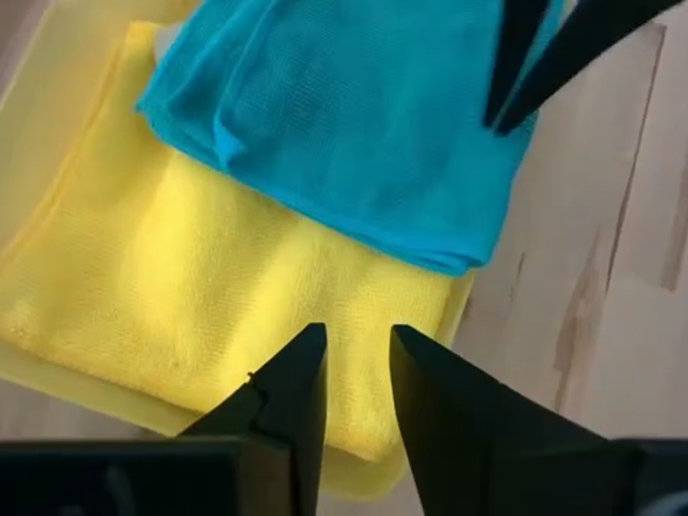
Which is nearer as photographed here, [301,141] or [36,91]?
[301,141]

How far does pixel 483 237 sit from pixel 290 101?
0.088 m

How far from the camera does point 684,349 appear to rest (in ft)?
0.916

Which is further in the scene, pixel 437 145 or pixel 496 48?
pixel 437 145

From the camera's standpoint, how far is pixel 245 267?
0.192 m

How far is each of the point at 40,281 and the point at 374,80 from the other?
0.159m

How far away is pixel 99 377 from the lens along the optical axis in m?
0.181

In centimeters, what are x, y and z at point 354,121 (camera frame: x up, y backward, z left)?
(5.3, -18.2, -0.4)

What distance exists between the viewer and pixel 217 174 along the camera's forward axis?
7.53 inches

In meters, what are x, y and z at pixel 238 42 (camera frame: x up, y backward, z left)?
(0.081, -0.173, 0.040)

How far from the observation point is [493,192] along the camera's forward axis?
17.7 cm

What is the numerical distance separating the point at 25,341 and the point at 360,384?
134 millimetres

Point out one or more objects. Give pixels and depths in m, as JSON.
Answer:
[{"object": "fuzzy teal microfiber towel", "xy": [349, 122], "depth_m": 0.181}, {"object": "soft yellow microfiber towel", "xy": [199, 300], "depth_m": 0.188}]

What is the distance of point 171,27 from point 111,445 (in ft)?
0.711

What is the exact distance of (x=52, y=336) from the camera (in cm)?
17.7

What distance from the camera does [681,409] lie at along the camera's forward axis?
276mm

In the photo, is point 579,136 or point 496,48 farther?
point 579,136

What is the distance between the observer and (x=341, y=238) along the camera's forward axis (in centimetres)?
19.2
